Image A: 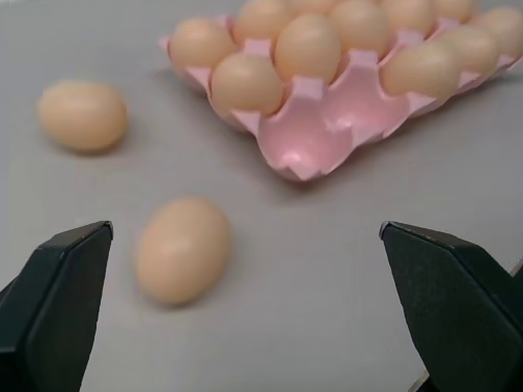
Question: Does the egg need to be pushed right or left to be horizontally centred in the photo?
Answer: right

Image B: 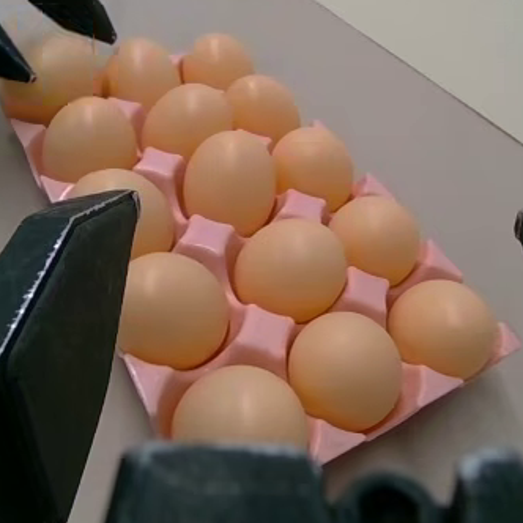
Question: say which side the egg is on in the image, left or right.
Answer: right

